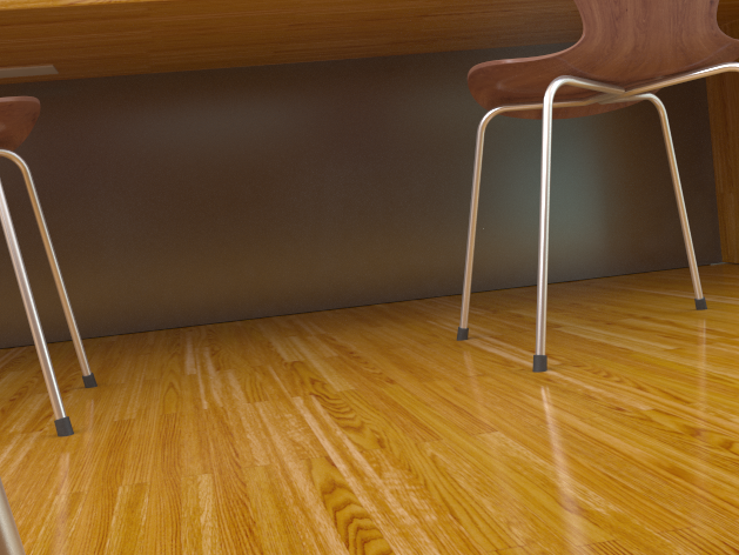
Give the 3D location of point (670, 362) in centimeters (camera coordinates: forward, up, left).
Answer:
(124, -10, -36)

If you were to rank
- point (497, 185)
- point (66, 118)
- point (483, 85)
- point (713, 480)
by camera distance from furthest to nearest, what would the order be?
point (497, 185), point (66, 118), point (483, 85), point (713, 480)

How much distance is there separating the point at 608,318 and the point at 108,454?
3.07 ft

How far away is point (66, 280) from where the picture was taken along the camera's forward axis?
2.25 m

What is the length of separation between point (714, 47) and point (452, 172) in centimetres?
107

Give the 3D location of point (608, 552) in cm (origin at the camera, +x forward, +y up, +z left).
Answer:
(63, -16, -14)

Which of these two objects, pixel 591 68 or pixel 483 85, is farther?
pixel 483 85

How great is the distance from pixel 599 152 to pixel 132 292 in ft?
3.68

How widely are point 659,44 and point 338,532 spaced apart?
0.86 metres

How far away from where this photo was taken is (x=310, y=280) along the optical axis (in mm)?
2340

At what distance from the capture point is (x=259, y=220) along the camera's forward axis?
2314mm

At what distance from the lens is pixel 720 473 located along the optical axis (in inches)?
30.2

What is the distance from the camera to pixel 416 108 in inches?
93.1

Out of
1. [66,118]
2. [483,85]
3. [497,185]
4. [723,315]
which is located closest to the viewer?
[483,85]

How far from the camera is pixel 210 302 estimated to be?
2303 mm

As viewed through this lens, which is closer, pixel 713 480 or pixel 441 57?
pixel 713 480

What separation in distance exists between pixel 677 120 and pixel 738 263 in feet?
1.22

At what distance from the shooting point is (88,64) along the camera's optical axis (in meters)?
2.05

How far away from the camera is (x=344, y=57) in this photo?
2300 mm

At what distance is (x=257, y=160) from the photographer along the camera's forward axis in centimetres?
231

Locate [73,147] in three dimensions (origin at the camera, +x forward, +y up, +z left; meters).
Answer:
(2.23, 0.28, 0.64)

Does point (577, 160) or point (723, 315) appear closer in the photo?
point (723, 315)

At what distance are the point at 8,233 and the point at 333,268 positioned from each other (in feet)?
3.99
